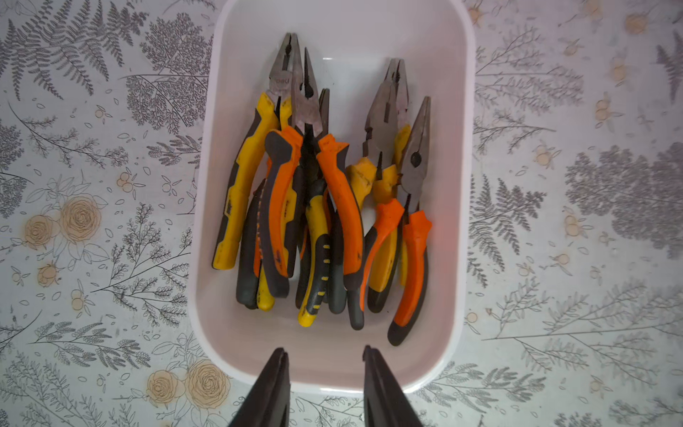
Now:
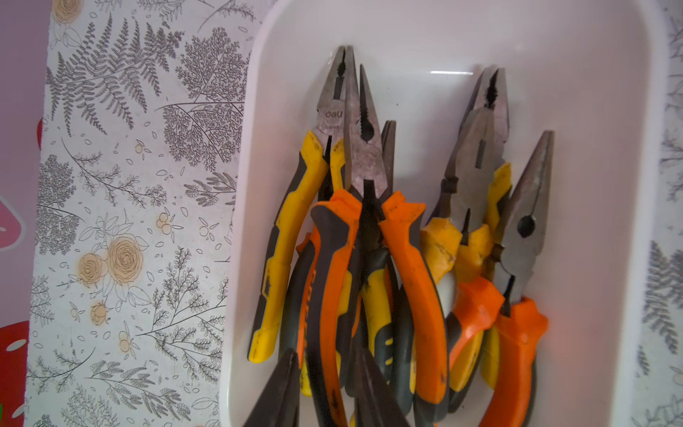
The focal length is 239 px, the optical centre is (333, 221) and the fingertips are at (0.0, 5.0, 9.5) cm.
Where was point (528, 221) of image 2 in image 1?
[417, 156]
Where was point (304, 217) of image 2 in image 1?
[260, 158]
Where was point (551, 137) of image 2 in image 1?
[428, 101]
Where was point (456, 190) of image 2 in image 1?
[371, 137]
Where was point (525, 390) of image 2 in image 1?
[421, 272]
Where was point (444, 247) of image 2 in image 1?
[363, 175]
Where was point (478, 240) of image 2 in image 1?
[388, 174]
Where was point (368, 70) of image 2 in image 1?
[310, 52]
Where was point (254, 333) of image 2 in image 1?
[217, 245]
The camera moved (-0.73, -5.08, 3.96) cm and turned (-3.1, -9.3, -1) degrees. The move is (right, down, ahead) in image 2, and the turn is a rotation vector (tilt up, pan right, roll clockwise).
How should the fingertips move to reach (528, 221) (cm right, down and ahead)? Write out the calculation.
Same point in image 1: (417, 156)
Lens distortion: small, but non-square pixels can throw off triangulation
Depth by eye ~ 11.6 cm
Right of the camera = (x - centre x) * depth / focal length = (528 - 333) * 11.6 / 239 = 9.5 cm
Down from the camera = (y - centre y) * depth / focal length = (221 - 221) * 11.6 / 239 = 0.0 cm
Offset = (right, down, depth) - fingertips = (9.5, 0.0, 11.6) - (0.0, 5.0, 9.5) = (9.5, -5.0, 2.1) cm
Would the fingertips close on that exact spot? no
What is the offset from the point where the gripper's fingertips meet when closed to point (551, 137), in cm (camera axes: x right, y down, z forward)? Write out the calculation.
Same point in image 1: (428, 101)
Lens distortion: small
Without the rotation = (428, 101) rotated by (3.1, 9.3, 1) degrees = (483, 75)
Parallax in x = 483 - 551 = -68 px
Pixels from centre = 483 - 333 = 150 px
Depth = (focal length * move right - pixels from centre * move ahead) / parallax = (239 * (-0.73) - 150 * 3.96) / (-68) = (-174.47 - 594) / (-68) = -768.47 / (-68) = 11.3 cm
Right of the camera ~ 10.3 cm
Down from the camera ~ -3.7 cm
Offset = (right, down, depth) - fingertips = (10.3, -3.7, 11.3) - (0.0, 5.0, 9.5) = (10.3, -8.7, 1.8) cm
Would the fingertips close on that exact spot? no
